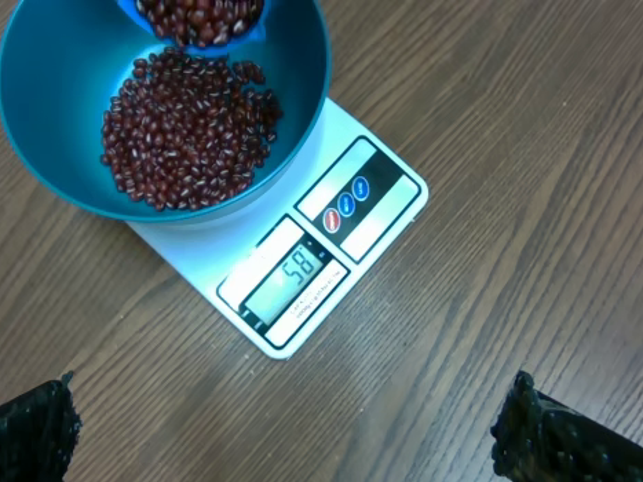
In the picture from the camera on the wrist, what's the up/down difference between the bowl at (x=70, y=46) and the gripper's direction line? In centimeters, please. Leave out the unit. Positive means up. +6.4
How far is the fingertip position from the scale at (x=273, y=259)? In centimeters, please. Leave out the unit. 19.0
How far is the display at (x=298, y=269) from the end effector fingertips? In centimeters, please. Leave out the unit. 18.9
Say the depth of the bowl at (x=70, y=46). In centimeters, please. Leave out the unit. 25.8
How far left or right of the fingertips is the bowl at (x=70, y=46)? In centimeters, please. Leave out the unit. Use signs: + is right. -13.1
